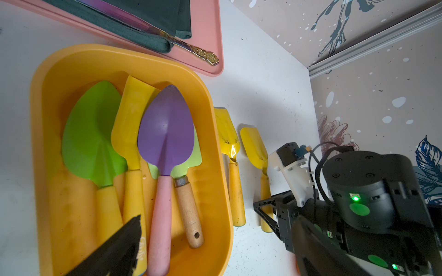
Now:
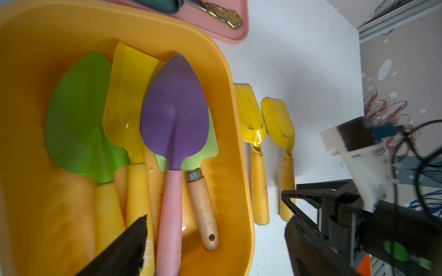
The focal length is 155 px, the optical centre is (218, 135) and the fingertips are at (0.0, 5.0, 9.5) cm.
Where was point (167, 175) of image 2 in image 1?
[159, 180]
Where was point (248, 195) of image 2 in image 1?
[228, 199]
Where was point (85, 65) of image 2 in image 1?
[98, 91]
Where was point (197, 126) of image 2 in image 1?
[184, 140]
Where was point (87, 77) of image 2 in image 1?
[98, 99]
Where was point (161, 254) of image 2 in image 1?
[153, 250]
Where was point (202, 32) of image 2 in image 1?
[187, 67]
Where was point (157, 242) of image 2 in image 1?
[149, 240]
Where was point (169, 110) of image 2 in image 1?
[162, 127]
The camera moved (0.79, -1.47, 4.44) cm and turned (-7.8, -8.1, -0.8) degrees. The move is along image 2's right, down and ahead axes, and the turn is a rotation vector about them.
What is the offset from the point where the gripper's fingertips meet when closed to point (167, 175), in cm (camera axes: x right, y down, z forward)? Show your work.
Same point in image 1: (159, 180)
Lens distortion: small, but non-square pixels can throw off triangulation
Estimated depth ≈ 16.6 cm
Right of the camera ≈ -5.4 cm
Down from the camera ≈ 4.1 cm
Offset = (right, down, depth) - fingertips = (-5.4, 4.1, 16.6) - (0.0, 5.0, 9.5) = (-5.4, -0.9, 7.1) cm
If I closed now, would that point be between the fingertips? no
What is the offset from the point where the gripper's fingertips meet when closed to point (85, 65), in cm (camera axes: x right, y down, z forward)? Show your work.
Same point in image 1: (98, 91)
Lens distortion: small
With the camera's turn undone = (98, 91) rotated by (7.8, 8.1, 0.8) degrees = (126, 71)
Disparity in x = 126 - 85 = 41 px
Pixels from centre = 126 - 218 = -92 px
Depth = (focal length * move right - pixels from centre * move ahead) / disparity = (155 * 0.79 - (-92) * 4.44) / 41 = (122.45 - (-408.48)) / 41 = 530.93 / 41 = 12.9 cm
Right of the camera ≈ -11.0 cm
Down from the camera ≈ -5.4 cm
Offset = (right, down, depth) - fingertips = (-11.0, -5.4, 12.9) - (0.0, 5.0, 9.5) = (-11.0, -10.4, 3.4) cm
If I closed now, would that point be between the fingertips? no
